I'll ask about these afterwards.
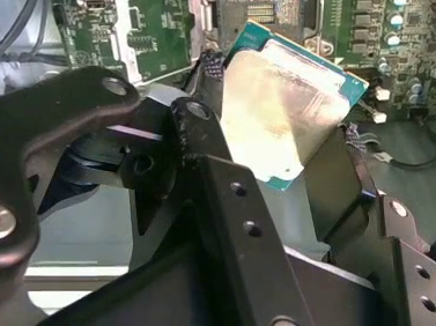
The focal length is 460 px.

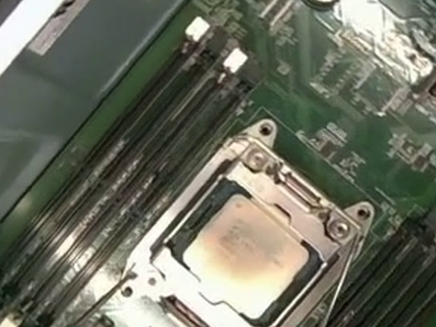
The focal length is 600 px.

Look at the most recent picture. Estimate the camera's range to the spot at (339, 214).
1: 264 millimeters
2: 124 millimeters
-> 1: 264 millimeters
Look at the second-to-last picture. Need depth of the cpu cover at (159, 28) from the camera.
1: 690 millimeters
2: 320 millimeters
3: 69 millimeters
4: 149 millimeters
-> 2: 320 millimeters
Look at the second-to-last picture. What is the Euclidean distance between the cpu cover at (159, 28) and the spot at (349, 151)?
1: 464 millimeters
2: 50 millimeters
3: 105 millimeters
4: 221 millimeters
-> 4: 221 millimeters
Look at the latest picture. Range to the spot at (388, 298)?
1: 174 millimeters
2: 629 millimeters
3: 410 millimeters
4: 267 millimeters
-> 4: 267 millimeters
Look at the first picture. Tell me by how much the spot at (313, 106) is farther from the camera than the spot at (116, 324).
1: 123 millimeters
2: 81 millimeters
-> 2: 81 millimeters
